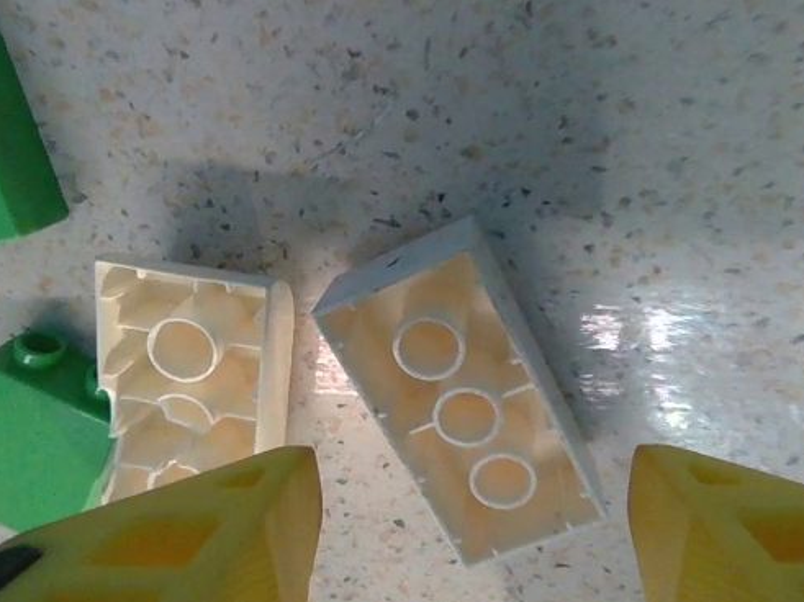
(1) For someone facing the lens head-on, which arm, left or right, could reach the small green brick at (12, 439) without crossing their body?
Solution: right
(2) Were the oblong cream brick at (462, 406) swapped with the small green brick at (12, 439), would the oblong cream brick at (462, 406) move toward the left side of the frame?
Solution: yes
